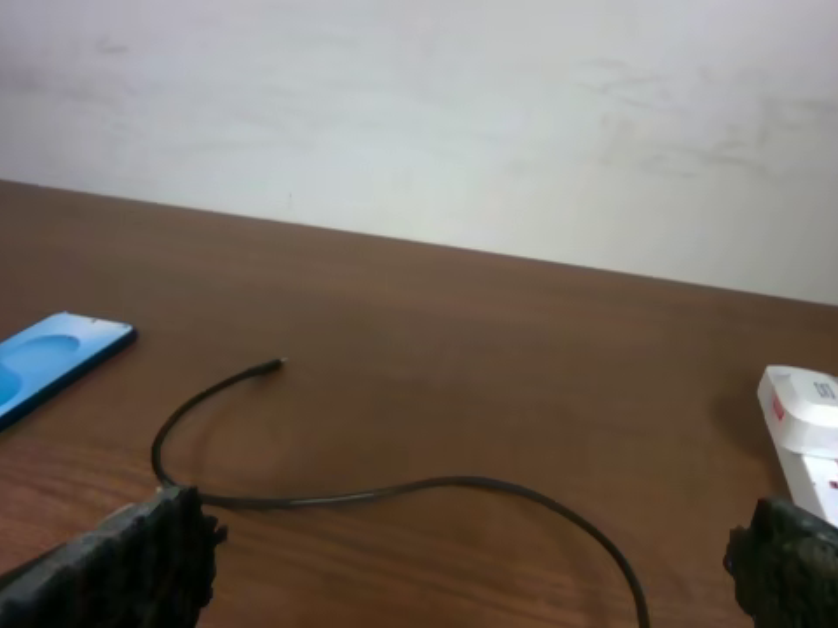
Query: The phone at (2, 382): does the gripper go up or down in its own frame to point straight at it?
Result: down
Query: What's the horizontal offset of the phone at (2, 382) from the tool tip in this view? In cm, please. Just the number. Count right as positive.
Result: -31.2
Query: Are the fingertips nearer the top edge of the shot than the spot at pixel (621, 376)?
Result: no
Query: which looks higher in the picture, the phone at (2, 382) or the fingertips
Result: the phone at (2, 382)
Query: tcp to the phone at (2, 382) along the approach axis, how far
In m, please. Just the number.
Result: 0.238
